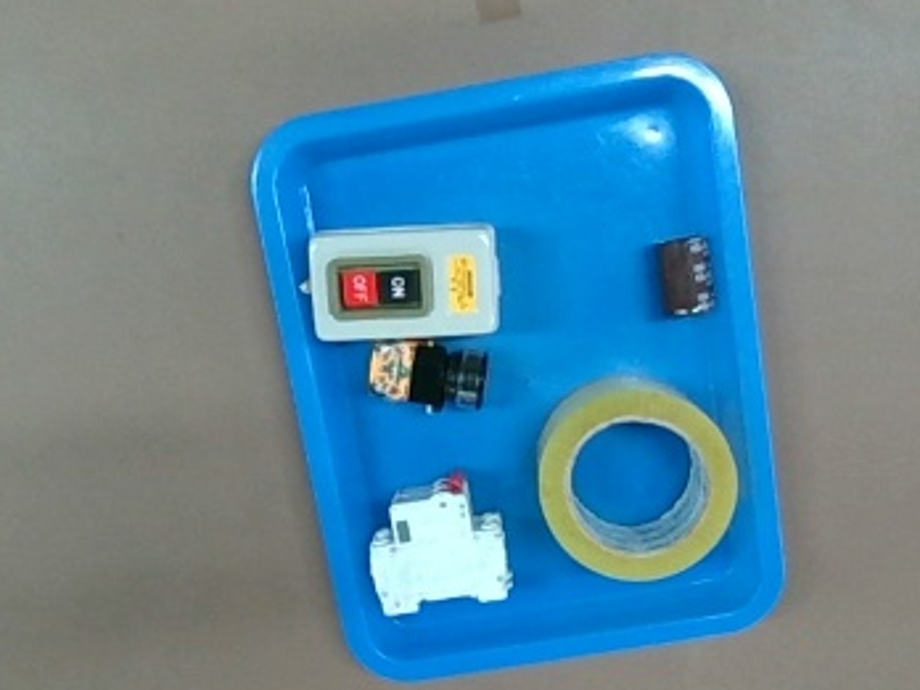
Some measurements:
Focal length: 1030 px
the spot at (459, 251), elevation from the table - 53 mm.
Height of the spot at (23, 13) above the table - 0 mm.
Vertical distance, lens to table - 606 mm.
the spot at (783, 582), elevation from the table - 19 mm.
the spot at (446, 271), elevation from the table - 54 mm.
